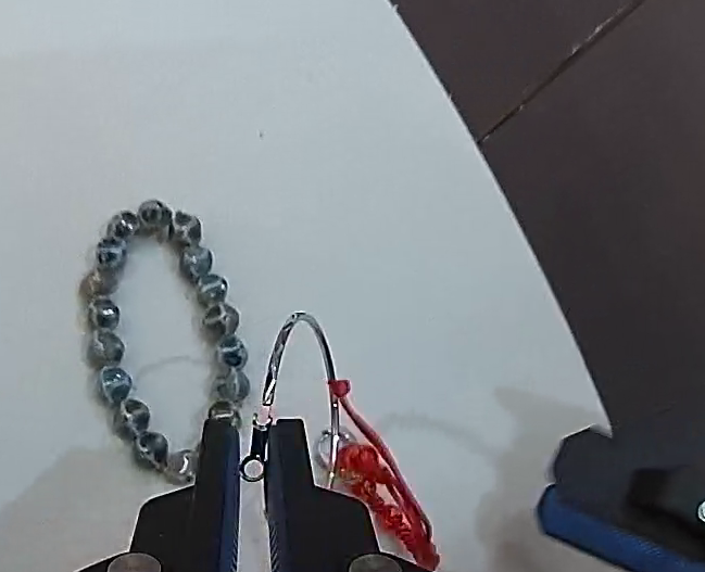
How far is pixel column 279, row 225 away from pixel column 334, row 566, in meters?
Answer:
0.141m
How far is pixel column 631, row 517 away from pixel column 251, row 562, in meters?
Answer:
0.103m
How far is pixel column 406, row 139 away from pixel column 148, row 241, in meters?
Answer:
0.121m
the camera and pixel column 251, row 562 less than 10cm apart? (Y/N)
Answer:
N
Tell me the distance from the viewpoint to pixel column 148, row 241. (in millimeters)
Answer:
187mm
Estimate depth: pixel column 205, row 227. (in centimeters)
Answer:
19.9cm
